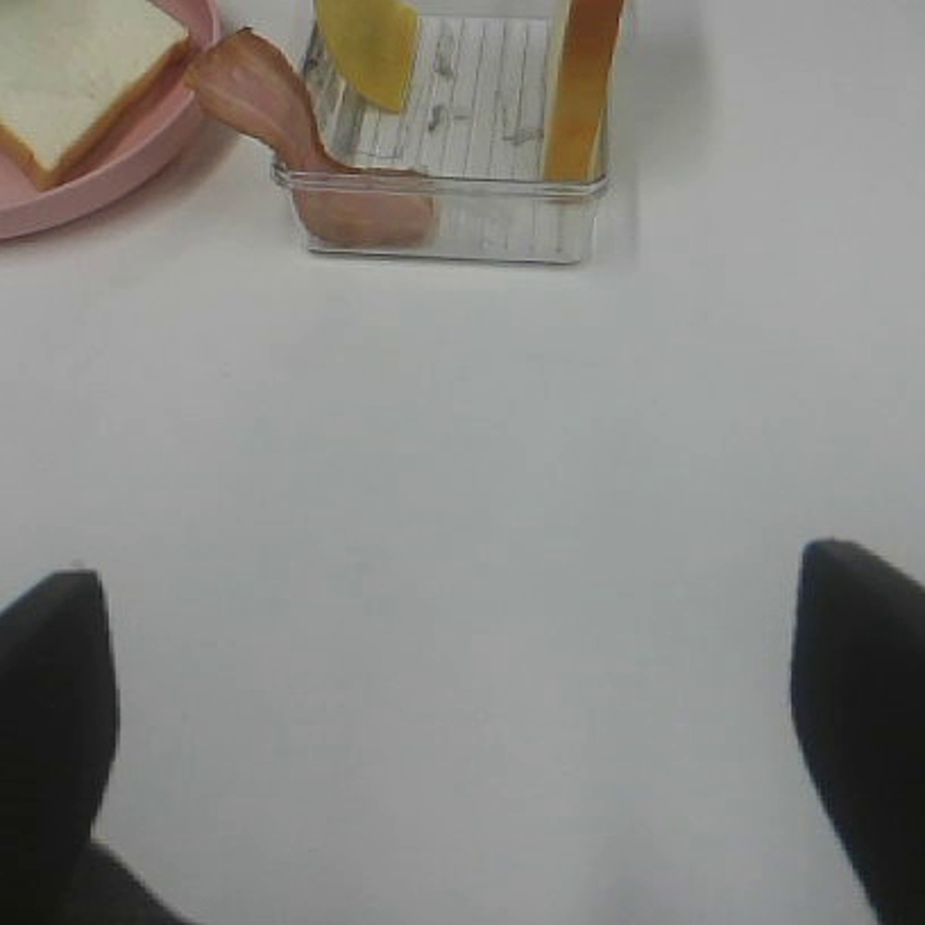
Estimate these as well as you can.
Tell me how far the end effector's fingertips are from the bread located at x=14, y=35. 450 millimeters.
